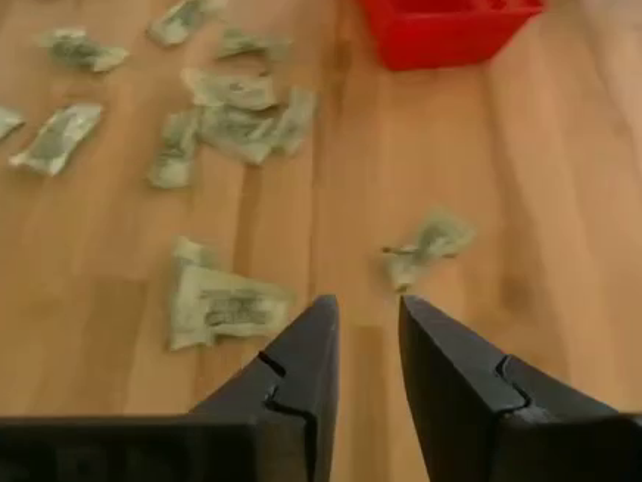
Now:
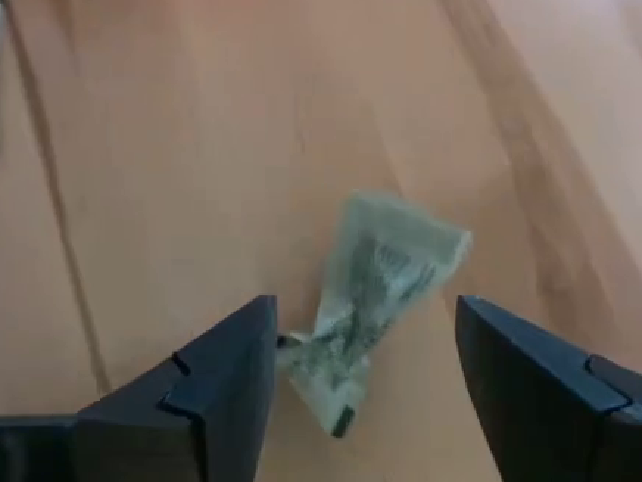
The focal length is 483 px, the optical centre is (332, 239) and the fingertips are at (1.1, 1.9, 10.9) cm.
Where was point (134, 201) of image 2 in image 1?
[350, 185]
